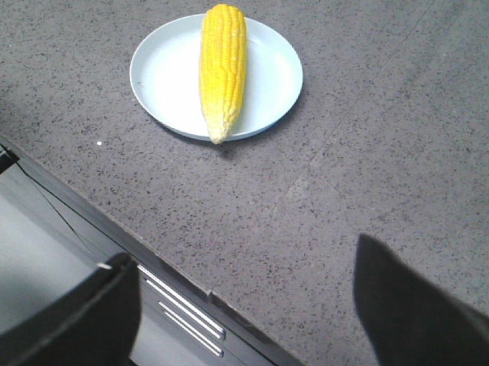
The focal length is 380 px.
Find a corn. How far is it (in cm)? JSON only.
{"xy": [223, 38], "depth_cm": 38.2}
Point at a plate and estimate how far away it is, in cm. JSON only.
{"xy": [163, 72], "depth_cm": 41.8}
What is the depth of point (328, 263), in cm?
31.9
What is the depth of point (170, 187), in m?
0.347
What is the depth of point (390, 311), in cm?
9.3
